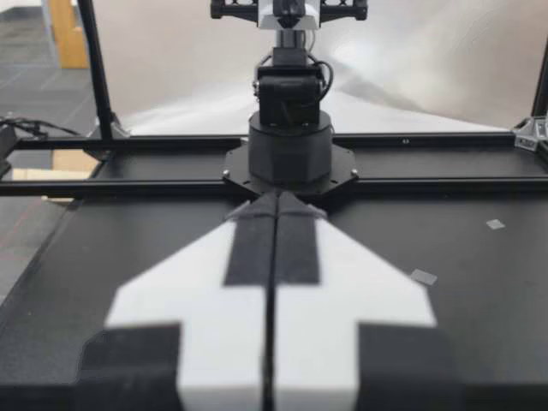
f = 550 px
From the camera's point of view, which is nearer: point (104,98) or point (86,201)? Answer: point (86,201)
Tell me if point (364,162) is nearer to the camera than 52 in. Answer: yes
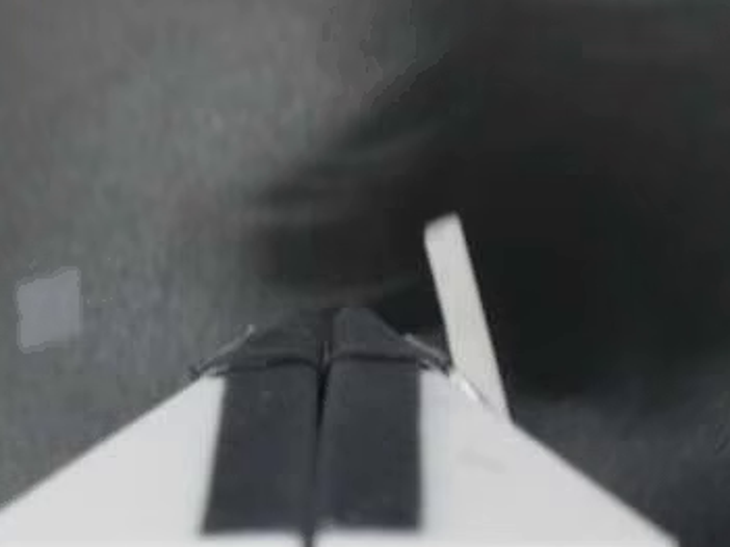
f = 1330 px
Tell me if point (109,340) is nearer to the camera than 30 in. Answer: yes
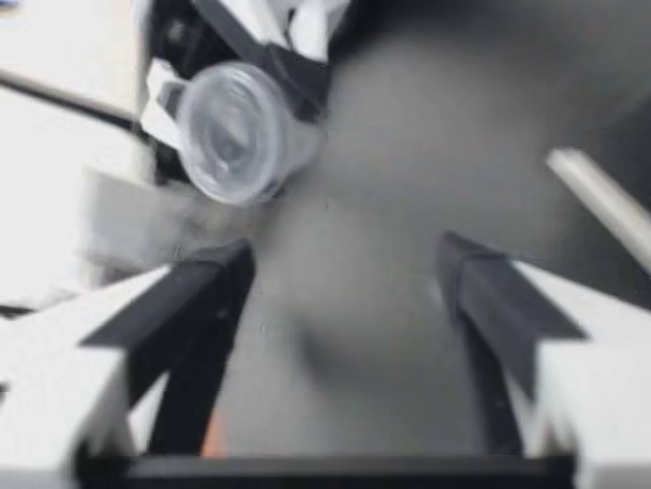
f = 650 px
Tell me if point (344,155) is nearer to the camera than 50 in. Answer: yes
